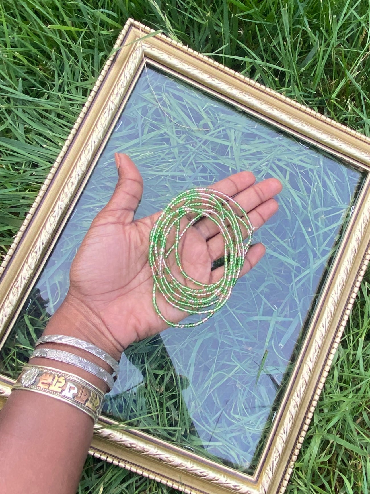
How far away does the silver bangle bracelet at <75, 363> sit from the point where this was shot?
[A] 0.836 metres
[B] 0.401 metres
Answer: B
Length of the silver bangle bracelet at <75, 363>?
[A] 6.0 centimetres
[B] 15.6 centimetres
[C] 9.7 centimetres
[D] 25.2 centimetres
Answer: A
